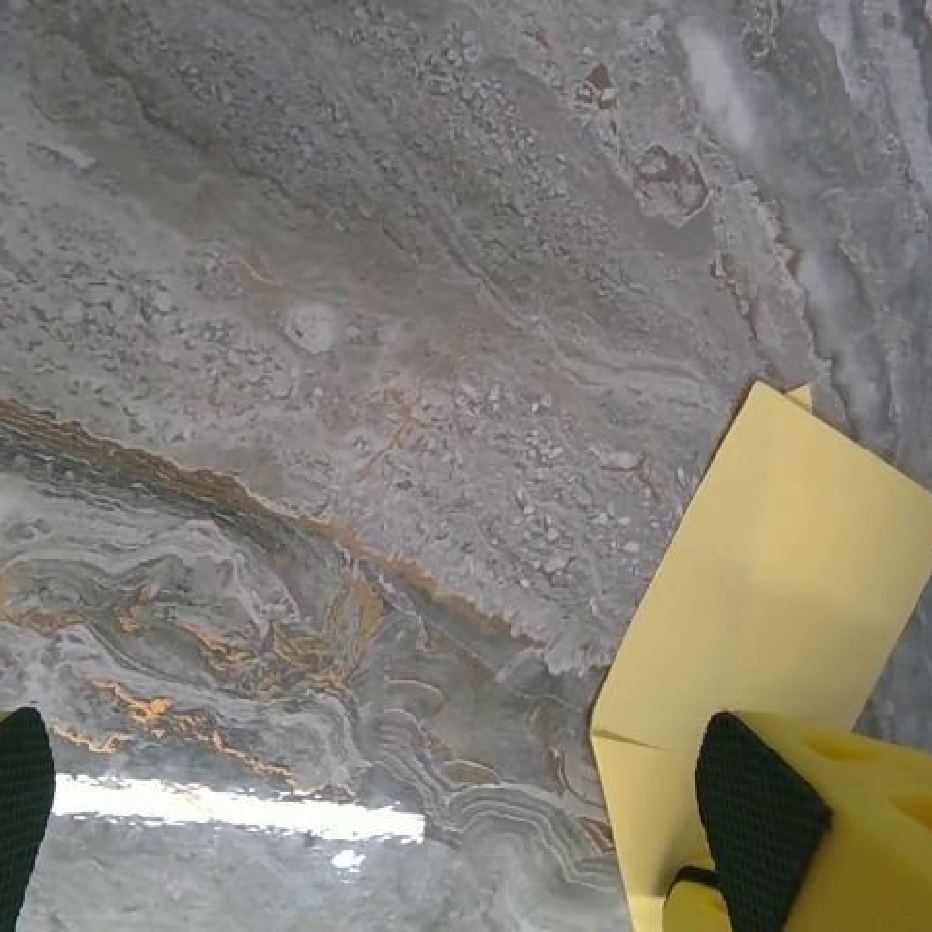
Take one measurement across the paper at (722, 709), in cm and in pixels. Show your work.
True span ≈ 14.2 cm
Edge pixels: (628, 890), (858, 448)
Span in pixels = √((858 - 628)² + (890 - 448)²) = 498 px
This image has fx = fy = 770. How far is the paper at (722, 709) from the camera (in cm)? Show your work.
Depth = focal length × true span / span in pixels = 770 × 14.2 / 498 = 22.0 cm
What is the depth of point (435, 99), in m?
0.154
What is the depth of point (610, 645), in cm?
19.5
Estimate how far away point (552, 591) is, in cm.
18.6
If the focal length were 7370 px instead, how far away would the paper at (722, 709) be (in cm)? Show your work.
Depth = focal length × true span / span in pixels = 7370 × 14.2 / 498 = 210.1 cm
